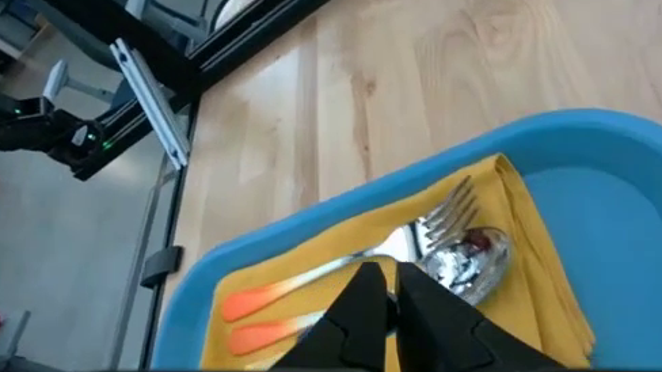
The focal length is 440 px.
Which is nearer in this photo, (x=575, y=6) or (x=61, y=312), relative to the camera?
(x=575, y=6)

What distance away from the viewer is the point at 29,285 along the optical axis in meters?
3.076

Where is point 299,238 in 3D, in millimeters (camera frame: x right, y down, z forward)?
(-21, 35, 293)

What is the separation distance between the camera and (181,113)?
0.558 m

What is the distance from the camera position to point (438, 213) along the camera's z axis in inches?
9.16

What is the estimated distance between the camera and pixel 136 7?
160.4cm

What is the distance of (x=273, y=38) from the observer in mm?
488

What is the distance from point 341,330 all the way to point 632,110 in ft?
0.698

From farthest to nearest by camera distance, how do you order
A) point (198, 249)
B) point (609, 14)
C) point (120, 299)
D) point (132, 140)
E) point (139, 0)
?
point (120, 299) → point (139, 0) → point (132, 140) → point (198, 249) → point (609, 14)

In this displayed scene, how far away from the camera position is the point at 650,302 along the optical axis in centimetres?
16.8

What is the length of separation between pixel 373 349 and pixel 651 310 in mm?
162

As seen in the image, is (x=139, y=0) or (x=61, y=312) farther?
(x=61, y=312)

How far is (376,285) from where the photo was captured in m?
0.087

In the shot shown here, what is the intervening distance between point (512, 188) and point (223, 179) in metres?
0.284

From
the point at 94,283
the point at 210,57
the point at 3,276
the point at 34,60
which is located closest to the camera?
the point at 210,57

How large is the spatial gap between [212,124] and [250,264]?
226 mm

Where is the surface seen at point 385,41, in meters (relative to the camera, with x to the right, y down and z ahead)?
(0.045, -0.118, 0.362)

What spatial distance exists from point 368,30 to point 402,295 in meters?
0.339

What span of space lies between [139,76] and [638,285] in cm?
48.4

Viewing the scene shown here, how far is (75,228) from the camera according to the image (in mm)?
3014

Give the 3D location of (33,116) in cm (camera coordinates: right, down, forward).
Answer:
(-39.4, -9.2, 58.8)

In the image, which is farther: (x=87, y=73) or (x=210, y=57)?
(x=87, y=73)

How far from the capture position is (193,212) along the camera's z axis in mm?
433
